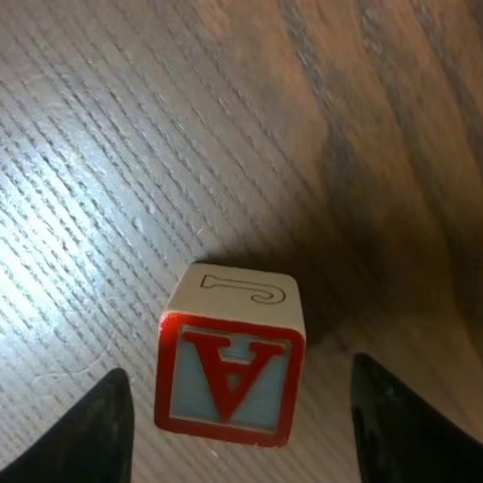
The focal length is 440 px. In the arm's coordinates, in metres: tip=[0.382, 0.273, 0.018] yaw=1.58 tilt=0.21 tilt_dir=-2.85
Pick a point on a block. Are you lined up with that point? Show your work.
Block: pixel (234, 336)
Where the gripper would land: (226, 399)
Gap right in the picture ≈ 0.002 m
Gap up in the picture ≈ 0.017 m
Picture right, in the arm's axes = (cos(yaw), sin(yaw)) = (cos(1.58), sin(1.58)) = (-0.009, 1.000)
Picture up, in the arm's axes = (-sin(yaw), cos(yaw)) = (-1.000, -0.009)
Move = gap right × picture right + gap up × picture up = 0.002 × (-0.009, 1.000) + 0.017 × (-1.000, -0.009) = (-0.017, 0.002) m
New position = tip + move = (0.382, 0.273) + (-0.017, 0.002) = (0.365, 0.275) m
Length of the move = √((-0.017)² + 0.002²) = 0.017 m
Lined up (within 0.02 m)? 0.017 < 0.02, so yes
